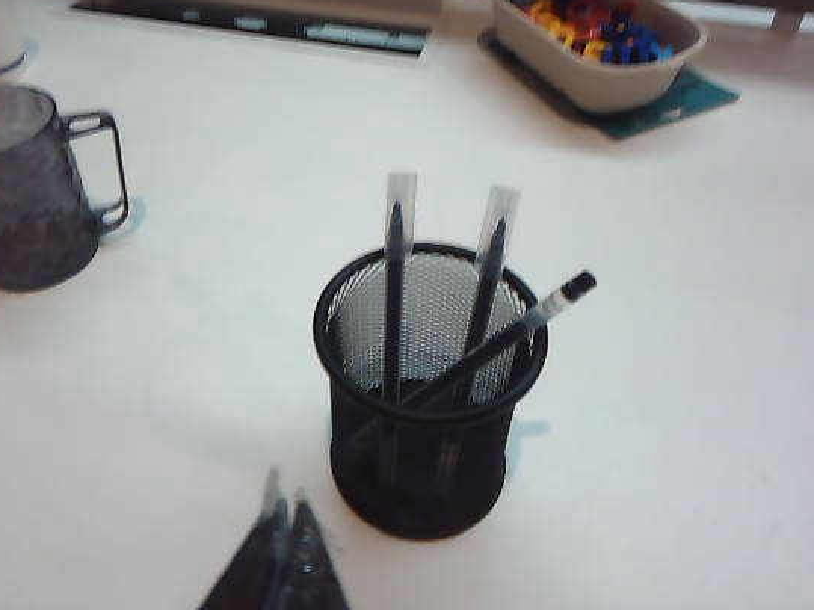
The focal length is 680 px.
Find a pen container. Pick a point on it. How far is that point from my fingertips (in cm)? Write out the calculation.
Where the fingertips would meet: pixel (287, 512), depth ≈ 9.6 cm
Pen container: pixel (419, 473), depth ≈ 27.6 cm
Ahead = object depth - fingertip depth = 27.6 - 9.6 = 18.0 cm
Right of the fingertips ≈ 3.6 cm
Down from the fingertips ≈ 5.4 cm
Straight-line distance = sqrt(ahead^2 + right^2 + down^2) = sqrt(18.0^2 + 3.6^2 + 5.4^2) = 19.1 cm
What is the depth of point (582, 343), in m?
0.380
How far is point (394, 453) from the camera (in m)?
0.270
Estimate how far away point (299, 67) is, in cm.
61.3
